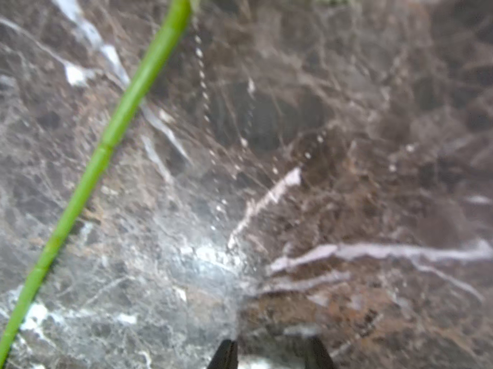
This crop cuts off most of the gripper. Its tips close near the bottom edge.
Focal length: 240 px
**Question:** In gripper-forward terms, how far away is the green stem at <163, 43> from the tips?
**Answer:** Looks like 2.8 cm.

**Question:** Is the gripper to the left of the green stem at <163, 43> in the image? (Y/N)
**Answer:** N

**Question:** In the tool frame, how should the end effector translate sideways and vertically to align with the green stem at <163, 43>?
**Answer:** Move 3.4 cm left and 9.9 cm up.

